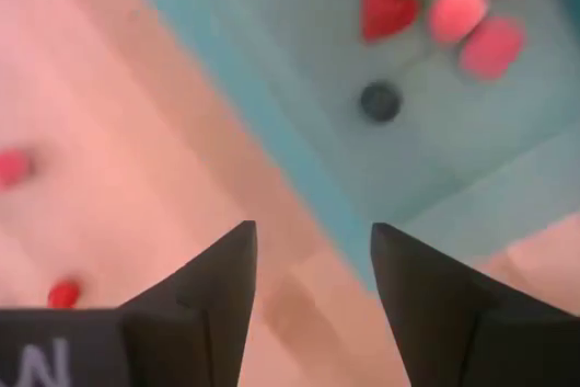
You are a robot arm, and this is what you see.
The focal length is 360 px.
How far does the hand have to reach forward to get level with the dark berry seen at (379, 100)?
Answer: Approximately 133 mm
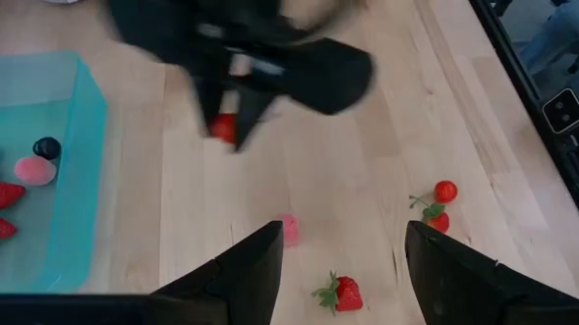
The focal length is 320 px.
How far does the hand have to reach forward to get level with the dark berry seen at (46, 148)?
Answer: Approximately 242 mm
